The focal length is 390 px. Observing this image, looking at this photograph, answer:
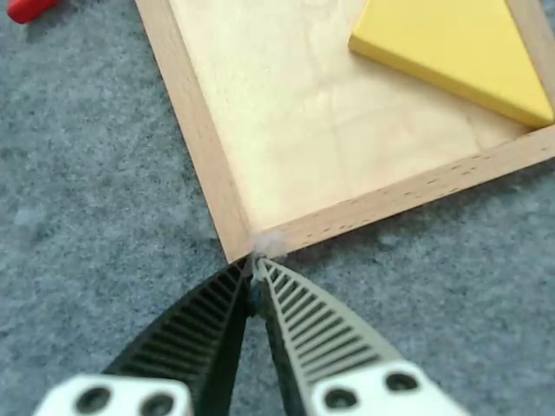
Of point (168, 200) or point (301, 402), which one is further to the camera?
point (168, 200)

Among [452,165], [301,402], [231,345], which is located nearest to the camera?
[301,402]

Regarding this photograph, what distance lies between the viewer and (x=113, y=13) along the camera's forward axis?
5.61 inches

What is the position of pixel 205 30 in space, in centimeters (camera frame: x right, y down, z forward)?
(-2.5, -6.2, 13.6)

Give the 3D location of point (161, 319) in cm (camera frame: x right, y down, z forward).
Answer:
(-2.8, 2.7, 9.5)

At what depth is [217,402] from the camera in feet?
0.29

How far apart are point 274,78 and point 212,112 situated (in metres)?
0.02

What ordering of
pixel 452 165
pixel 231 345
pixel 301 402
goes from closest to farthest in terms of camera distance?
pixel 301 402, pixel 231 345, pixel 452 165

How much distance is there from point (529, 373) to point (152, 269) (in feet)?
0.41

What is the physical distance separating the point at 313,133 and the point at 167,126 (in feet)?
0.17

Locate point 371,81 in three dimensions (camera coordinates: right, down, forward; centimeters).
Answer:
(3.2, -4.2, 13.1)

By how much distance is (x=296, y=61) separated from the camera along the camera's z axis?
133 millimetres

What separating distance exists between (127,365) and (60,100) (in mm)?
104

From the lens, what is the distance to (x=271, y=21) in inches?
5.31

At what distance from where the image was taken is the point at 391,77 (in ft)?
0.43

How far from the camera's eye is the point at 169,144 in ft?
0.45

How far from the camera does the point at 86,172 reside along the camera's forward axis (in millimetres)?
140

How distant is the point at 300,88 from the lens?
0.13 meters

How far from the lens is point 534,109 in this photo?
11.8 centimetres

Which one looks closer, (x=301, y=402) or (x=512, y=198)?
(x=301, y=402)

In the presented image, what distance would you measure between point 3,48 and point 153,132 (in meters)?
0.07
